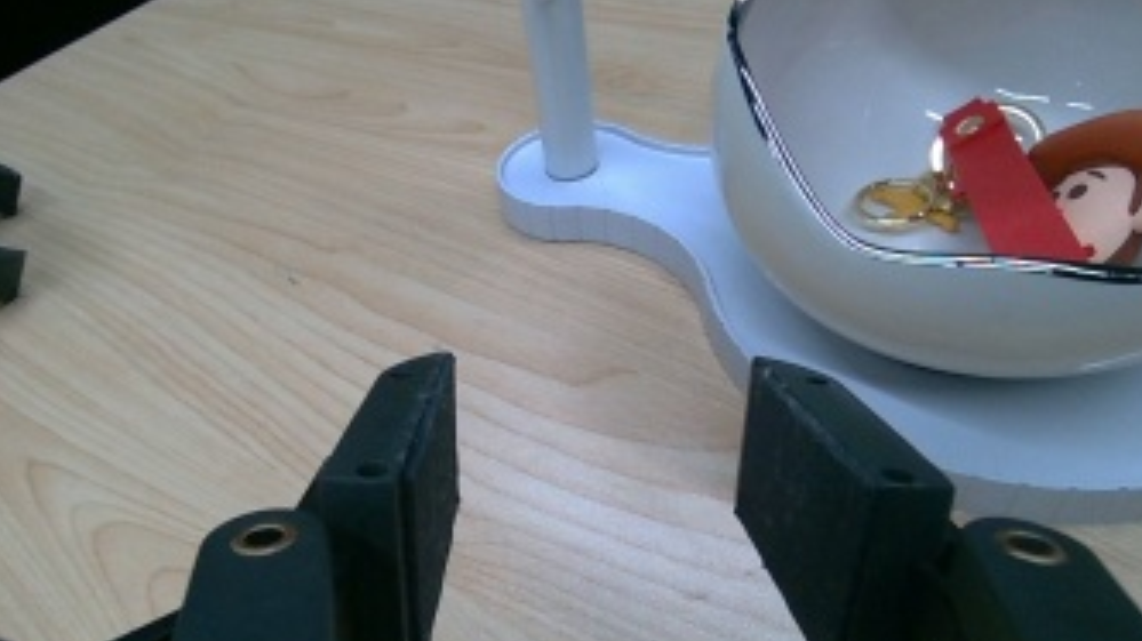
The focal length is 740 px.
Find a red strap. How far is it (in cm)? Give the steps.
Location: (999, 183)
Edge pixels: (974, 215), (1034, 176)
Apparent size = √((1034 − 974)² + (215 − 176)²) = 72 px
Physical size ≈ 1.8 cm
Depth = focal length × physical size / apparent size = 740 × 1.8 / 72 = 18.5 cm
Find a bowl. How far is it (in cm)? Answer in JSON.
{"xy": [859, 56], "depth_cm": 22.1}
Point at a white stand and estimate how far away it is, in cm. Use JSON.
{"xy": [1129, 443], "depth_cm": 17.2}
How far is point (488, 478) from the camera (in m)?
0.21
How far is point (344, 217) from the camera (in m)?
0.31
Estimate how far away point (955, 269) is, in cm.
14.0
